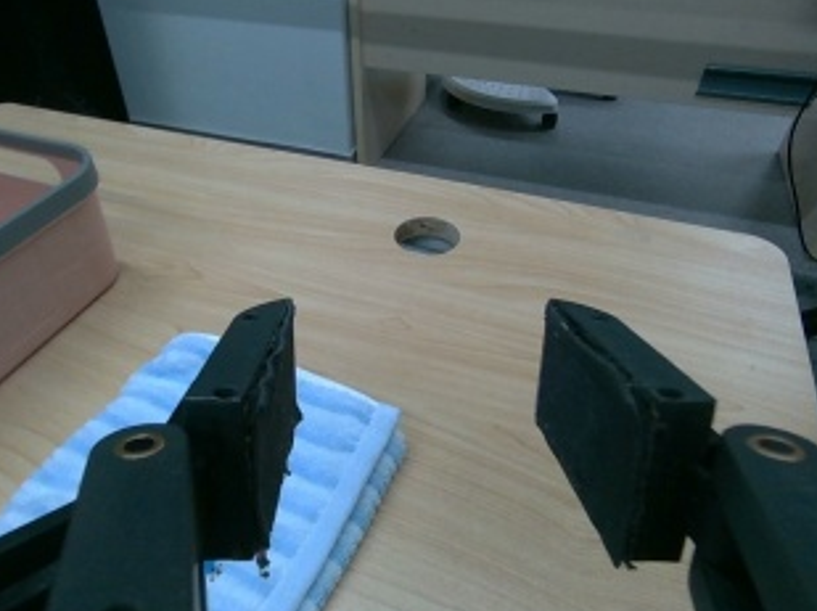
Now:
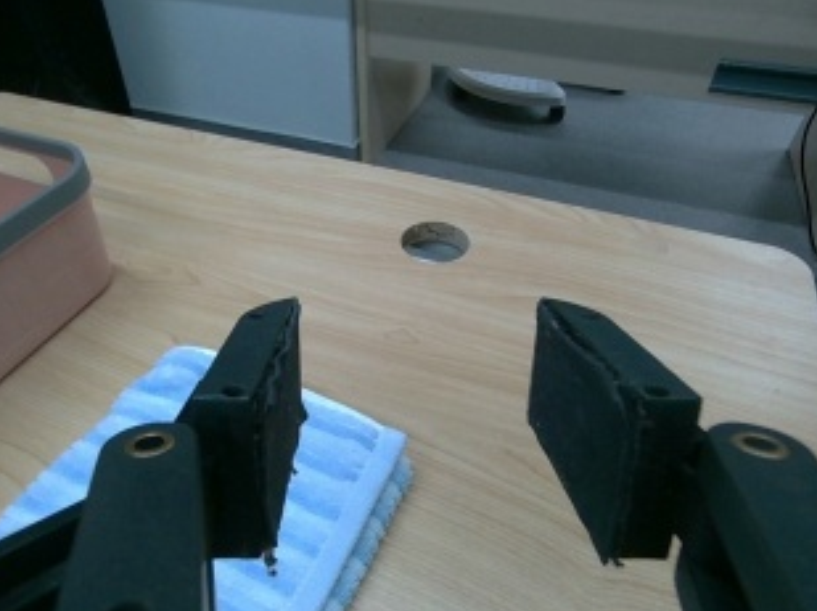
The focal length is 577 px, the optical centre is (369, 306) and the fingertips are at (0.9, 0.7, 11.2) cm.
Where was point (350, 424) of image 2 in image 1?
[347, 400]
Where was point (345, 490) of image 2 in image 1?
[342, 461]
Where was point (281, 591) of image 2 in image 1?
[283, 553]
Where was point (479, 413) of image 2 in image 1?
[470, 392]
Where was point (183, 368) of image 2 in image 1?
[189, 353]
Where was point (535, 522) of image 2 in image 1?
[522, 489]
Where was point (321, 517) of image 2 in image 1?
[320, 486]
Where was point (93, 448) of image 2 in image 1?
[97, 435]
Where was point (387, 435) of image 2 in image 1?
[382, 410]
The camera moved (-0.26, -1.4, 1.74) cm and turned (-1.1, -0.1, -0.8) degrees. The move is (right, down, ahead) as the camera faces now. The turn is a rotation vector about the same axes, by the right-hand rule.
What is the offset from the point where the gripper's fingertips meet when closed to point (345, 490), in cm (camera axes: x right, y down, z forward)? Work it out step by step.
In image 1: (342, 461)
Lens distortion: small
Without the rotation = (342, 461) rotated by (1.1, 0.1, 0.8) degrees = (341, 449)
Shift in y = 449 - 490 = -41 px
Pixels from centre = 449 - 306 = 143 px
Depth = (focal length * move down - pixels from centre * move ahead) / shift = (577 * (-1.4) - 143 * 1.74) / (-41) = (-807.8 - 248.82) / (-41) = -1056.62 / (-41) = 25.8 cm
Right of the camera = (x - centre x) * depth / focal length = (345 - 369) * 25.8 / 577 = -1.1 cm
Down from the camera = (y - centre y) * depth / focal length = (490 - 306) * 25.8 / 577 = 8.2 cm
Offset = (right, down, depth) - fingertips = (-1.1, 8.2, 25.8) - (0.9, 0.7, 11.2) = (-2.0, 7.5, 14.6) cm
Between the fingers? no
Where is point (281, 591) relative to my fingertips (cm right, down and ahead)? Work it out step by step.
In image 1: (283, 553)
Lens distortion: small
Without the rotation = (283, 553) rotated by (1.1, 0.1, 0.8) degrees = (281, 539)
Shift in y = 539 - 591 = -52 px
Pixels from centre = 539 - 306 = 233 px
Depth = (focal length * move down - pixels from centre * move ahead) / shift = (577 * (-1.4) - 233 * 1.74) / (-52) = (-807.8 - 405.42) / (-52) = -1213.22 / (-52) = 23.3 cm
Right of the camera = (x - centre x) * depth / focal length = (281 - 369) * 23.3 / 577 = -3.6 cm
Down from the camera = (y - centre y) * depth / focal length = (591 - 306) * 23.3 / 577 = 11.5 cm
Offset = (right, down, depth) - fingertips = (-3.6, 11.5, 23.3) - (0.9, 0.7, 11.2) = (-4.5, 10.8, 12.1) cm
Between the fingers? no
